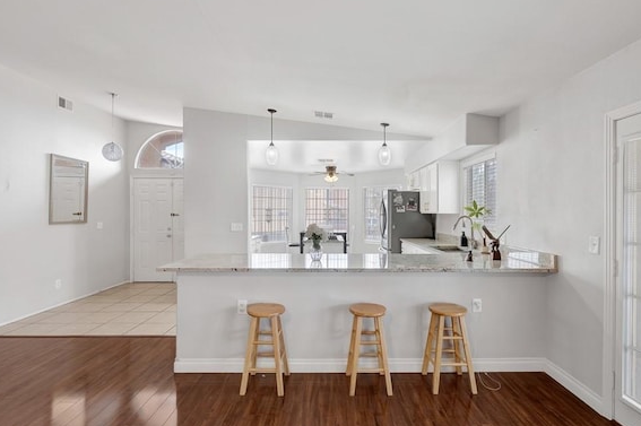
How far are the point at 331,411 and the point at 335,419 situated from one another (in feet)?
0.30

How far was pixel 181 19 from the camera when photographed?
7.40ft

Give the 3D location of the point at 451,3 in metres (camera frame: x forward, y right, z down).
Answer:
(1.67, 0.67, -1.07)

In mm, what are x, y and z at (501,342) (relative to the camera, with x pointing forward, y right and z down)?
(2754, 1512, 1085)

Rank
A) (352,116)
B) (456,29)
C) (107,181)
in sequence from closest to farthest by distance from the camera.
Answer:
(456,29) → (352,116) → (107,181)

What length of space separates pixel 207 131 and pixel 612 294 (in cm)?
445

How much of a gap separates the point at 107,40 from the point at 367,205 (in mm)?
6143

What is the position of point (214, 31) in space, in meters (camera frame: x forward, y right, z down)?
(2.32, -0.74, -1.26)

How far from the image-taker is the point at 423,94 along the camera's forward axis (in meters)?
2.96

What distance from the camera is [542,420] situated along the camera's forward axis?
2081 millimetres

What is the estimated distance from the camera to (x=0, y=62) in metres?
3.70

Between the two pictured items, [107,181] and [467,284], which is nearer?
[467,284]

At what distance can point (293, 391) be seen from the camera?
97.4 inches

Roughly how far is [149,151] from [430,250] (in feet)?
17.0

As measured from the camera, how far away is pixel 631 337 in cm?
197

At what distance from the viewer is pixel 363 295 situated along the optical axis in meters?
2.77

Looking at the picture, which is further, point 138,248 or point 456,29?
point 138,248

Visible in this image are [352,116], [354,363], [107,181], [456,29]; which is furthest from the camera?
[107,181]

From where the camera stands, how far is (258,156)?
222 inches

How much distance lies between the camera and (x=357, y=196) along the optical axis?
8178 mm

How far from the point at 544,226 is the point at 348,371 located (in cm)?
197

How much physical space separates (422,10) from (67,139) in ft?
16.6

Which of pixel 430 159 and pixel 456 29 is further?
pixel 430 159
